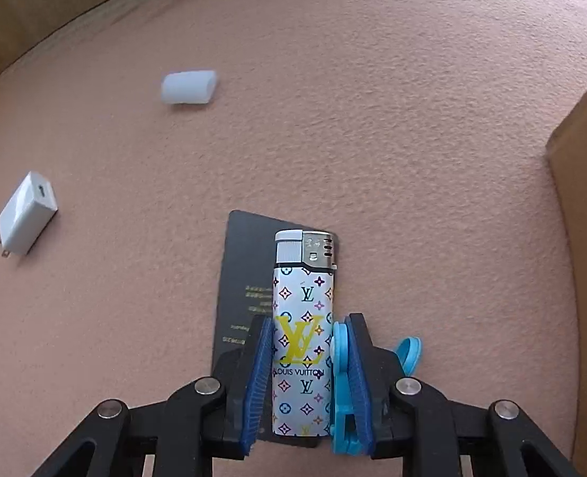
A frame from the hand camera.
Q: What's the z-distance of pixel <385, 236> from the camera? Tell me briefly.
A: Somewhere near 13.2cm.
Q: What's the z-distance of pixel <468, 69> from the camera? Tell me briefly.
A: Somewhere near 14.3cm.
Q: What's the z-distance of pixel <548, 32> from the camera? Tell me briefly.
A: Somewhere near 13.9cm.
